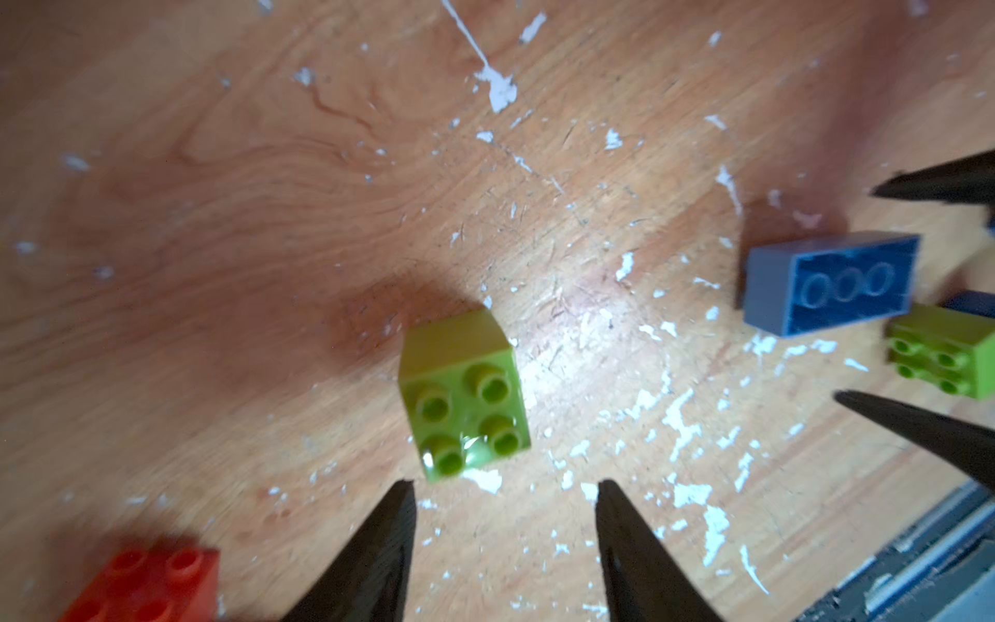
If this photo were mirrored top-to-bottom, would the red lego tower at (153, 586) appear on the right or left of the studded blue brick at (834, 281)? -> left
If the gripper were directly over the studded blue brick at (834, 281) but should be over the red lego tower at (153, 586), which way should it shift to correct the error, left or right? -> left
